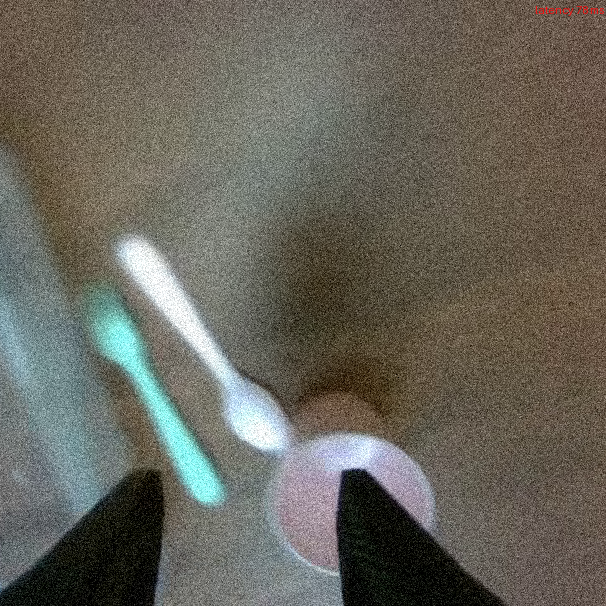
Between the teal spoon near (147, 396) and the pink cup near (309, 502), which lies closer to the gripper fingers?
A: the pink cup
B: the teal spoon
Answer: A: the pink cup
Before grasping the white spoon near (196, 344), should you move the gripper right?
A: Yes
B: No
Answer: B: No
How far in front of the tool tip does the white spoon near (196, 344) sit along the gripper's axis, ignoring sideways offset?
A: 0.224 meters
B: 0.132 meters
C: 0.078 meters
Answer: A: 0.224 meters
